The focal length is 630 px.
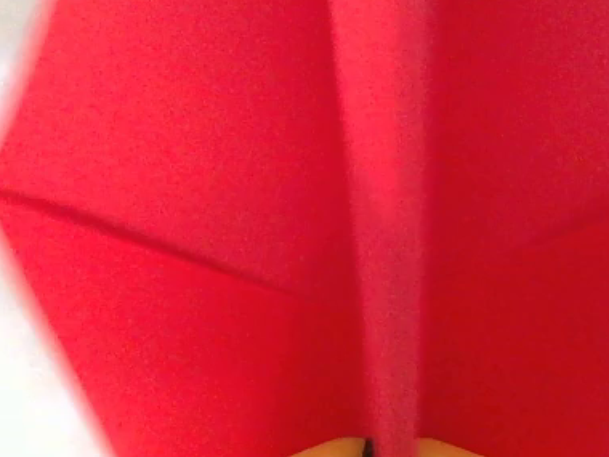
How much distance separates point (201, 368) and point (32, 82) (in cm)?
4.8

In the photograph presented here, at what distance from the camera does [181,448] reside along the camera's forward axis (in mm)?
96

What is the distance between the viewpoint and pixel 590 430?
0.276ft

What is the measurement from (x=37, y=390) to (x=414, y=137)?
7.1 cm

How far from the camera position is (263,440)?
3.67 inches

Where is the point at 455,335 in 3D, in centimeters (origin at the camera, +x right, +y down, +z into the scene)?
(2.1, 1.5, 8.6)

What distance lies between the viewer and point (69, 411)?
103 millimetres

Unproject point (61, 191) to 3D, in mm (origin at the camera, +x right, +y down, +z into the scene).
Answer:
(-35, -5, 95)

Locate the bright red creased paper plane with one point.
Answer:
[398,157]

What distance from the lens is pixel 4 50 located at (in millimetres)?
100

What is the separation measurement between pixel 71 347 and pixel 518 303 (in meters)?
0.066

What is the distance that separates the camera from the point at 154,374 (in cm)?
9.5

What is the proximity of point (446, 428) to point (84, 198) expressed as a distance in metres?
0.061

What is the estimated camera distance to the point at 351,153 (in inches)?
3.45

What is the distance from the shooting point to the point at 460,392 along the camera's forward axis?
86 millimetres
